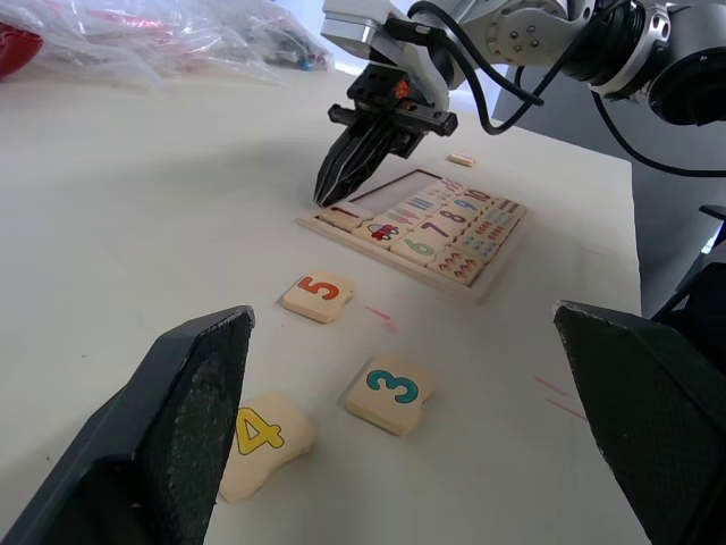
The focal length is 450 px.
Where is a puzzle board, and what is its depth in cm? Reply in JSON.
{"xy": [449, 233], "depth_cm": 32.0}
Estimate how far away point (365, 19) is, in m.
0.254
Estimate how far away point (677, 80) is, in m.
0.308
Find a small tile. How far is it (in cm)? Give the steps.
Location: (387, 396)
Edge pixels: (360, 376), (421, 407)
Apparent span = √((421 - 360)² + (407 - 376)²) = 68 px
Real span ≈ 2.7 cm
Distance from the camera = focal length · real span / apparent span = 450 · 2.7 / 68 = 17.9 cm
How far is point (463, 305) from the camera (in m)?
0.249
